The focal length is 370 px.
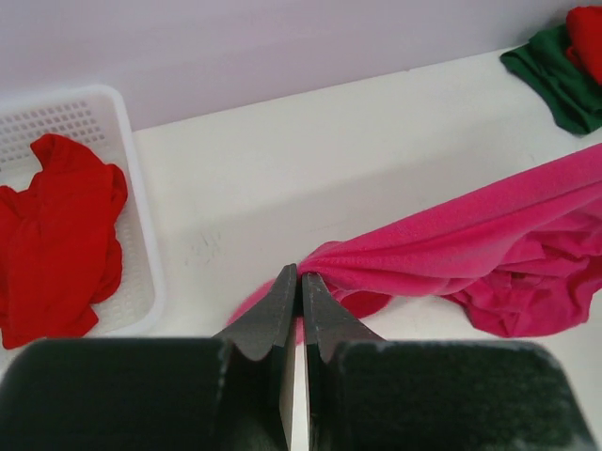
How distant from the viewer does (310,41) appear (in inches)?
21.35

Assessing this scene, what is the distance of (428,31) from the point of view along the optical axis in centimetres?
60.5

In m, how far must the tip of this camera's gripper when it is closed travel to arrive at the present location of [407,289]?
0.048

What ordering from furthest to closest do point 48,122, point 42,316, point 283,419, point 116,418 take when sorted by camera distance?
point 48,122 → point 42,316 → point 283,419 → point 116,418

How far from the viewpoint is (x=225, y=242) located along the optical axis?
0.516 metres

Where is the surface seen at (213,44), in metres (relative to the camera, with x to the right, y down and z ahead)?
(-0.121, -0.250, 0.490)

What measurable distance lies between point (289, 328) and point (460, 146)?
60.7cm

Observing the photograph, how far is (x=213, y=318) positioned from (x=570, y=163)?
41.5cm

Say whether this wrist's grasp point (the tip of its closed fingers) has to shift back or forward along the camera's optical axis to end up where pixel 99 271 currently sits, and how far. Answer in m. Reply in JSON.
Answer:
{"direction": "forward", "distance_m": 0.293}

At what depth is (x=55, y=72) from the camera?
1.479 feet

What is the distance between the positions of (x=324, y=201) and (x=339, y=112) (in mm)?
176

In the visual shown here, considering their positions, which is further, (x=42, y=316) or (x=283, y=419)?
(x=42, y=316)

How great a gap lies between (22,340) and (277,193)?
35.8cm

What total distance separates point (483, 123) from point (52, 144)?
0.671 metres

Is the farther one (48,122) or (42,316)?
(48,122)

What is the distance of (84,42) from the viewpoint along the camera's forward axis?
1.412 ft

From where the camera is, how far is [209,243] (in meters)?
0.515

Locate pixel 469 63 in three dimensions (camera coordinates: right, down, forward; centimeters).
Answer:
(31.5, -31.8, 69.1)

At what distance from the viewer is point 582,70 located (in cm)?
65.4

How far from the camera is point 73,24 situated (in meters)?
0.410

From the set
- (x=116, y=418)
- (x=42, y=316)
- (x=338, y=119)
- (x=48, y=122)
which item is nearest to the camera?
(x=116, y=418)

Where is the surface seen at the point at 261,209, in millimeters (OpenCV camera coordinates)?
(-62, -31, 540)

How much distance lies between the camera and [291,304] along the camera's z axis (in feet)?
0.332

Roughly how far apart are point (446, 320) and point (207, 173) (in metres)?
0.401

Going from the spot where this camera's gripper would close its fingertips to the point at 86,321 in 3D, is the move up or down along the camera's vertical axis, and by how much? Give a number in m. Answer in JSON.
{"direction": "down", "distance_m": 0.090}

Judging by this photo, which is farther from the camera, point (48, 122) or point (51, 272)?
point (48, 122)

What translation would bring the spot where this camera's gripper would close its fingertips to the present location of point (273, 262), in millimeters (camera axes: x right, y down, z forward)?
(-39, 25, 358)
